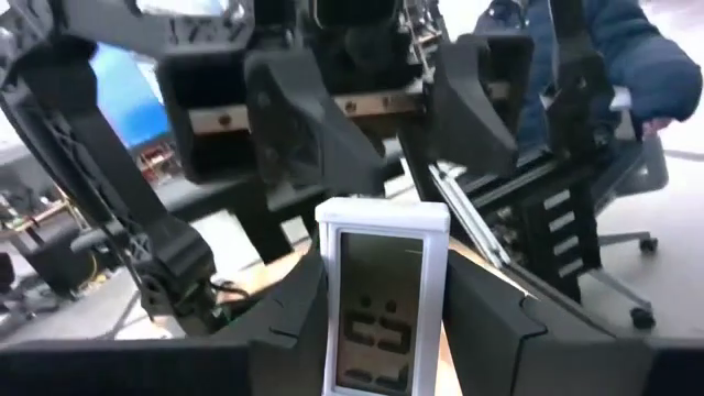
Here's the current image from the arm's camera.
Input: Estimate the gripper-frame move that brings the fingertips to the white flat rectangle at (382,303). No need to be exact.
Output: Left 3 mm, down 3 mm, back 16 mm
